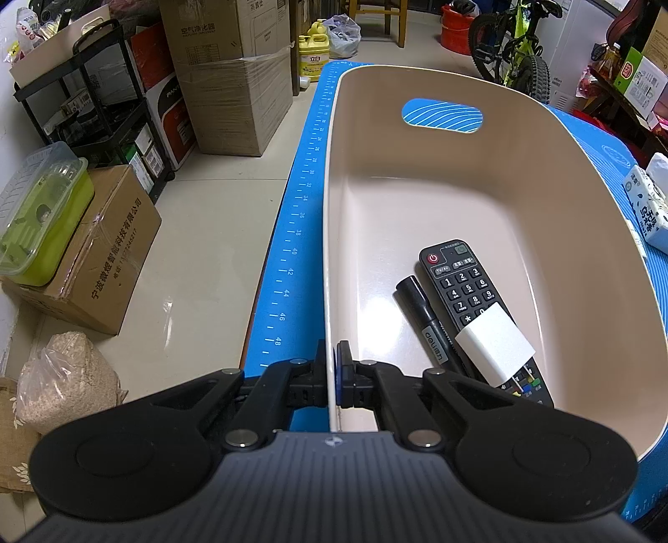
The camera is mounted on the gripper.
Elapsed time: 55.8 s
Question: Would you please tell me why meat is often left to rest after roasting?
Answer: Resting lets the juices settle, so less of them run out when the meat is cut.

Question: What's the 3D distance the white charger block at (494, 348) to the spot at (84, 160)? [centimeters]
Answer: about 86.0 cm

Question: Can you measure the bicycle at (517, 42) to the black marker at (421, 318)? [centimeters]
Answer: about 108.9 cm

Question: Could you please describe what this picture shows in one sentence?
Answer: A black gripper is at the edge of a beige bin holding a remote control, a black marker and a white block, on a blue mat in a cluttered room.

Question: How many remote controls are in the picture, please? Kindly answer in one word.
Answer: One

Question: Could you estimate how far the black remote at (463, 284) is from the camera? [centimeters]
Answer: about 22.8 cm

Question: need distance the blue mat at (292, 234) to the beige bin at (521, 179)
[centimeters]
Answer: about 23.4 cm

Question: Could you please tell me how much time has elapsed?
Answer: The elapsed time is 55.8 s.

